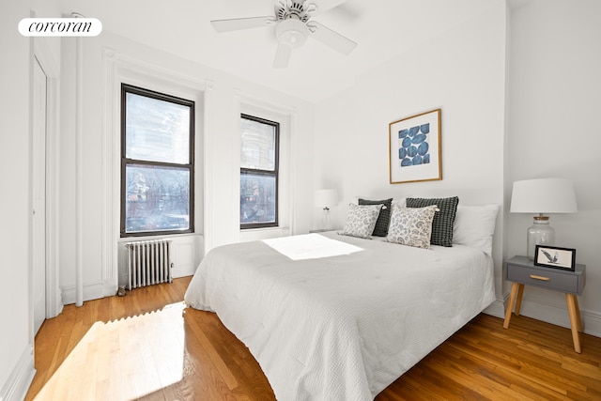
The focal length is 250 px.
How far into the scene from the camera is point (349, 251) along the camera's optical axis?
204 centimetres

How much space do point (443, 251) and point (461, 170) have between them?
40.0 inches

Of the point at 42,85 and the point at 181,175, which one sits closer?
the point at 42,85

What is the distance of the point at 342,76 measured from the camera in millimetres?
3600

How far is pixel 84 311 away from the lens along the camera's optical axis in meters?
2.24

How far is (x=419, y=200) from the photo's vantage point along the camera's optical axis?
2.62 meters

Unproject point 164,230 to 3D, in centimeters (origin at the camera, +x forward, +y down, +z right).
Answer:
(321, 39, -178)

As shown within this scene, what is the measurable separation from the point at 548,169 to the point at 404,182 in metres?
1.24

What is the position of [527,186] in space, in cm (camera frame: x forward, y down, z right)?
(193, -11, 178)

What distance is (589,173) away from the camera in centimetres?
195

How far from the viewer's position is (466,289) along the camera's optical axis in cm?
175

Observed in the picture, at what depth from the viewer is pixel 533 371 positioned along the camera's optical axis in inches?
58.9

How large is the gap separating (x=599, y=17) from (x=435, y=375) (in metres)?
2.95

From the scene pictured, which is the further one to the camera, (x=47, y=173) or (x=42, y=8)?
(x=47, y=173)

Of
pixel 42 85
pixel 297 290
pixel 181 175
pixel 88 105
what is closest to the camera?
pixel 297 290

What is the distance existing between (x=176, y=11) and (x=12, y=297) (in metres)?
2.56

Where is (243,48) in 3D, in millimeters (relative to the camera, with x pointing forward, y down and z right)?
(2904, -1801, -673)

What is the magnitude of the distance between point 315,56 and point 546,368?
11.5ft

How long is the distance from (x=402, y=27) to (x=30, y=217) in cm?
345

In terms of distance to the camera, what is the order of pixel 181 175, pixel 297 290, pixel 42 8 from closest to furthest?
pixel 297 290, pixel 42 8, pixel 181 175

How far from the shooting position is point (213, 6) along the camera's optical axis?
2.25 metres

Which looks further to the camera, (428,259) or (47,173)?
(47,173)

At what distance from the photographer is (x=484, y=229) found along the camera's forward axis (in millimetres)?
2174
